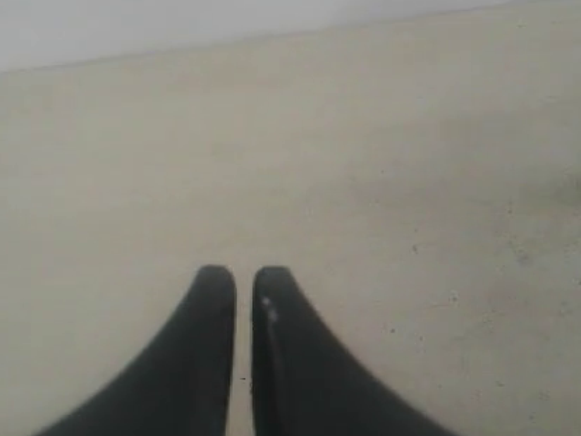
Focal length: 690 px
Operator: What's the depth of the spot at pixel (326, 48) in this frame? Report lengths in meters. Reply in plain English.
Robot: The distance from the camera to the spot at pixel (326, 48) is 0.59 meters.
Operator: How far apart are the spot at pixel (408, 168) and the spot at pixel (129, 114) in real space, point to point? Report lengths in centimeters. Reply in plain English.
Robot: A string stretched from the spot at pixel (408, 168) to the spot at pixel (129, 114) would measure 24 centimeters.
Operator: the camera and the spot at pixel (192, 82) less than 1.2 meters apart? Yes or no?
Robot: Yes.
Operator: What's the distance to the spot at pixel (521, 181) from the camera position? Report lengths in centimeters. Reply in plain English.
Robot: The camera sees the spot at pixel (521, 181) at a depth of 41 centimeters.
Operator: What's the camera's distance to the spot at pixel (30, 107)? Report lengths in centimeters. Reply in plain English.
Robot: Measured from the camera, the spot at pixel (30, 107) is 58 centimeters away.
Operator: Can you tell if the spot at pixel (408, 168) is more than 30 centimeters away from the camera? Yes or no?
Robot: Yes.
